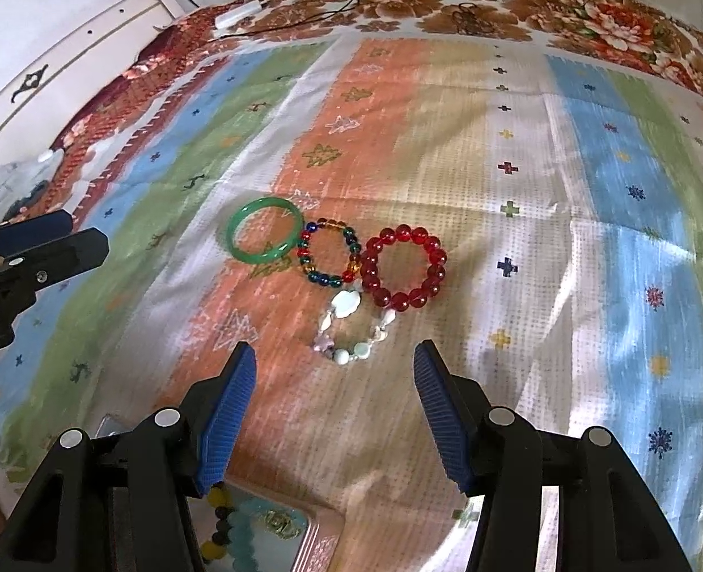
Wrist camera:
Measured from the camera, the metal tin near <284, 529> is 17.2cm away.
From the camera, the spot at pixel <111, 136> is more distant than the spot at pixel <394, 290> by 26.4cm.
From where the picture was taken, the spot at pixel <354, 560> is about 15.4cm away.
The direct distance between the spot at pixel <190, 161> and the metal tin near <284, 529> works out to 41.6cm.
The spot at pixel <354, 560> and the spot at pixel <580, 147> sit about 41.4cm from each other.
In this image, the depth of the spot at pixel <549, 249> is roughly 24.2cm.
